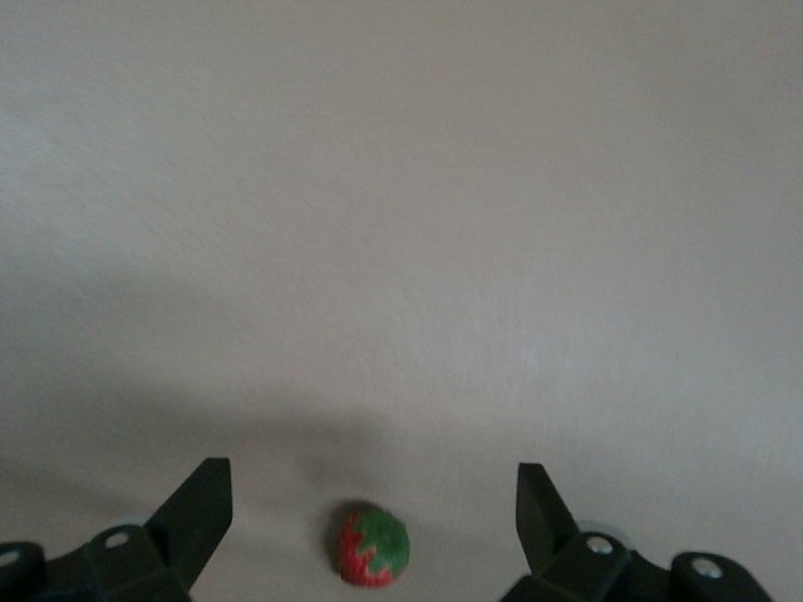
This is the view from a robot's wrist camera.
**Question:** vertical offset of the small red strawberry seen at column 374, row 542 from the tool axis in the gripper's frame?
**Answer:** down 43 mm

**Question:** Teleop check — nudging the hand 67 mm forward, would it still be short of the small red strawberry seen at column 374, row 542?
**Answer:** nope

